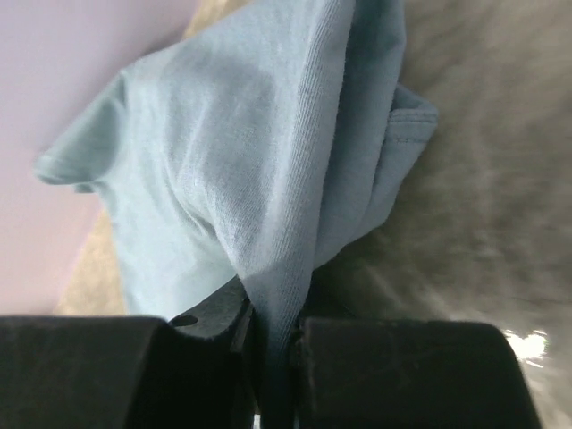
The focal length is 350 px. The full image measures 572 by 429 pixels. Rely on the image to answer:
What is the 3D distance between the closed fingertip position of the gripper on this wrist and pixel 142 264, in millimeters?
160

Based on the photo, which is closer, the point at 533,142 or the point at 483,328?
the point at 483,328

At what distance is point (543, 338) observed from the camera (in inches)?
4.34

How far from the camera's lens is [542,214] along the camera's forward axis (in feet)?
0.339

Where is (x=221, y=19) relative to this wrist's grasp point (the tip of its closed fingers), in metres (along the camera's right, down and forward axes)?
(-0.032, -0.119, 0.032)

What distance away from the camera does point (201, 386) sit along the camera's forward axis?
4.6 centimetres

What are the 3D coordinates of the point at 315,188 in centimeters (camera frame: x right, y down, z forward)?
(0.6, -0.7, 9.4)

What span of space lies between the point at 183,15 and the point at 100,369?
211 millimetres

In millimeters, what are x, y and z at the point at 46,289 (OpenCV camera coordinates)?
(-361, 111, 507)

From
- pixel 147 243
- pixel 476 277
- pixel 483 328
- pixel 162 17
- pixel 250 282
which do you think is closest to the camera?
pixel 483 328

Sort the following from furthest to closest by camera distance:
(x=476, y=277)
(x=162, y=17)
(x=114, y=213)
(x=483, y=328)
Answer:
(x=114, y=213) → (x=162, y=17) → (x=476, y=277) → (x=483, y=328)

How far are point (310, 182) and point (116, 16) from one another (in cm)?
15.9

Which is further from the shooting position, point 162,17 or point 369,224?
point 162,17

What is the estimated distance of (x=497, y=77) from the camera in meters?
0.103

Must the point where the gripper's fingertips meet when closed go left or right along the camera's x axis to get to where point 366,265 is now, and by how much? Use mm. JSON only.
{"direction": "right", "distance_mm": 37}

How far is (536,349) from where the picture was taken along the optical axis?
0.112 meters

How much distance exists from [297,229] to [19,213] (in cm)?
31.7

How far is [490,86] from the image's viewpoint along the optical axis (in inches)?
4.13

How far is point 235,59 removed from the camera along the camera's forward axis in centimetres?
15.5

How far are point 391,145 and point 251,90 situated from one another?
0.063 meters

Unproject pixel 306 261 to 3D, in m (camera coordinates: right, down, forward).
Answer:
(0.003, 0.013, 0.093)

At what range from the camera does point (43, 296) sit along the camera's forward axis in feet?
1.723

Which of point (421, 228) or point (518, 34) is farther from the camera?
point (421, 228)

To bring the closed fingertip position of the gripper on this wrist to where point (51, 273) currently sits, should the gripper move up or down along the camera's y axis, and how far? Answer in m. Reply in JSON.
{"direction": "down", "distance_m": 0.063}

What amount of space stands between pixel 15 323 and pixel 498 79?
12.3cm

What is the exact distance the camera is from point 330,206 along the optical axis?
0.347 feet

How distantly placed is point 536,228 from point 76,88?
0.787ft
